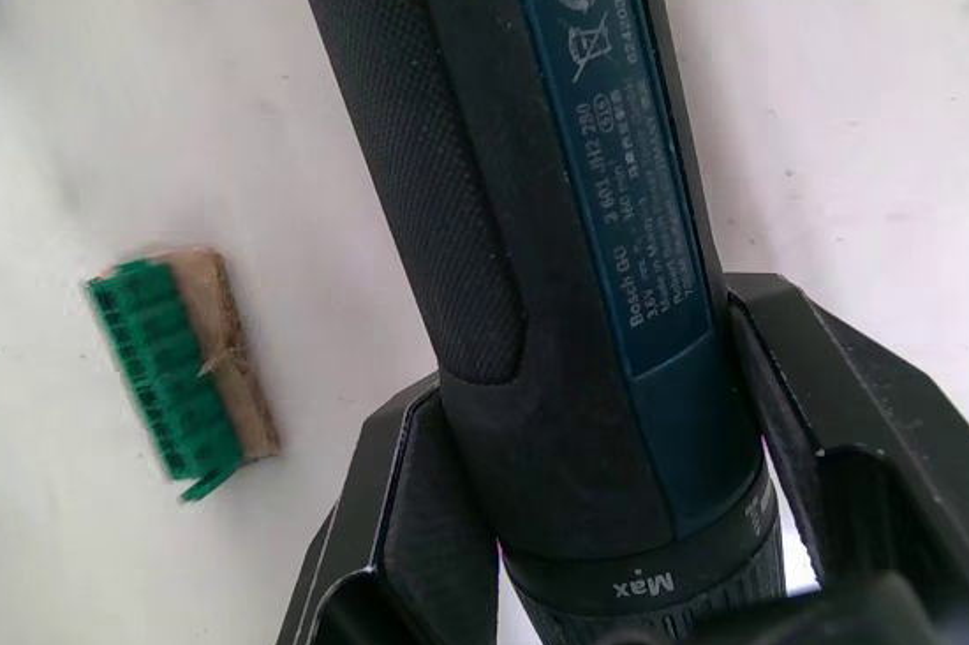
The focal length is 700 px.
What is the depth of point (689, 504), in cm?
7.4
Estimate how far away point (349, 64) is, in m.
0.065
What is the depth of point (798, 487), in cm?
6.4
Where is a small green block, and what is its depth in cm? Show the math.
Pixel: (141, 307)
Edges: (123, 264), (216, 487)
Size in pixels = √((216 - 123)² + (487 - 264)²) = 242 px
Physical size ≈ 4.9 cm
Distance = focal length · physical size / size in pixels = 700 · 4.9 / 242 = 14.2 cm
